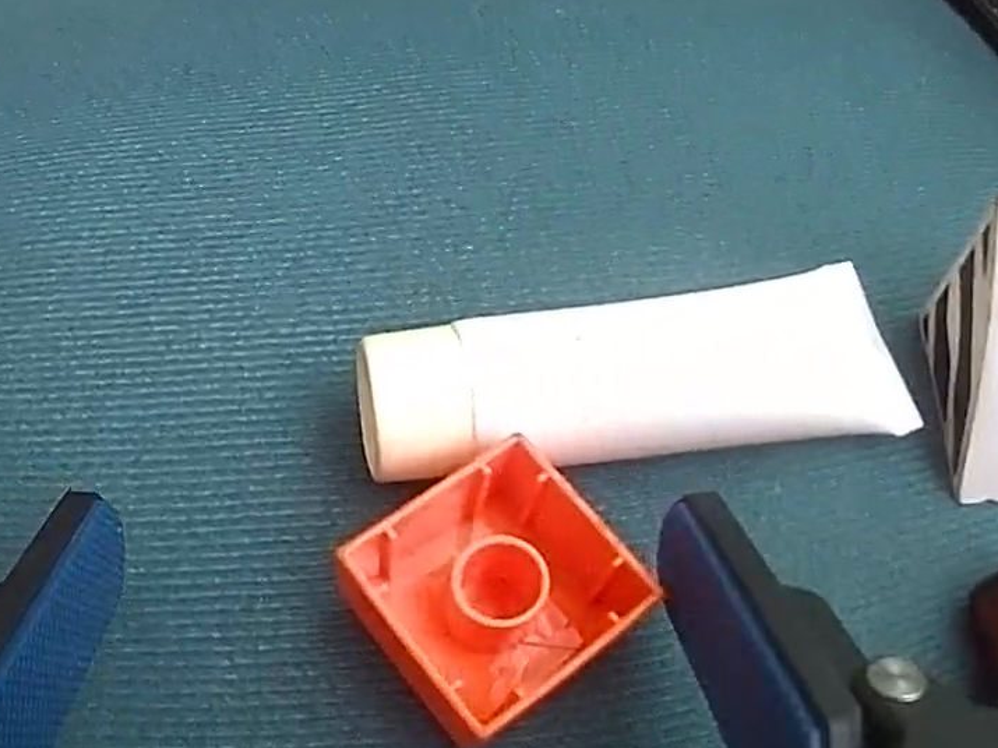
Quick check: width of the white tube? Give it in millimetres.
25 mm
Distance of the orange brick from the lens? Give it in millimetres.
109 mm
